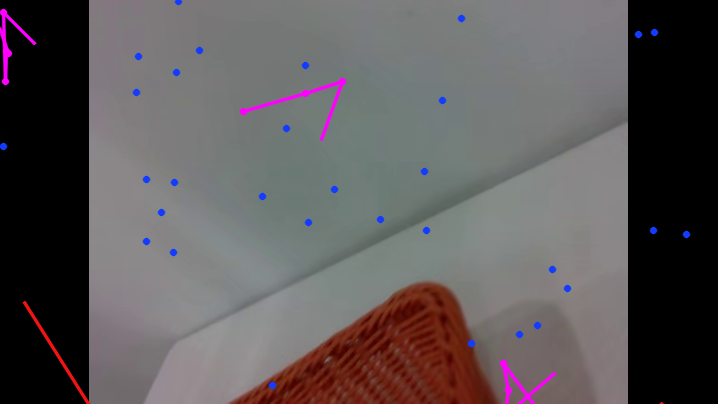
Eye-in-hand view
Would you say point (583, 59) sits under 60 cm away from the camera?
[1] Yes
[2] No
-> 1
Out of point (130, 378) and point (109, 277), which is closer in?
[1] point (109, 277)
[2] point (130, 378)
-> 1
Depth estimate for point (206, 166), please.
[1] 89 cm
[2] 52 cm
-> 2
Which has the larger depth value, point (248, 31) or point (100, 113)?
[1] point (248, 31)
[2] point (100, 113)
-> 2
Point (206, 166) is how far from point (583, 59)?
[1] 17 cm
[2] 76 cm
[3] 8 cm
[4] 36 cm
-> 4
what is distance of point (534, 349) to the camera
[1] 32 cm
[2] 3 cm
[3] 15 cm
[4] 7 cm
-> 1
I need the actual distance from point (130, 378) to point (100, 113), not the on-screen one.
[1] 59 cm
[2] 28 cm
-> 1
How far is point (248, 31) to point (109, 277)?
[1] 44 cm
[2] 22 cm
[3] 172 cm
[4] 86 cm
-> 1
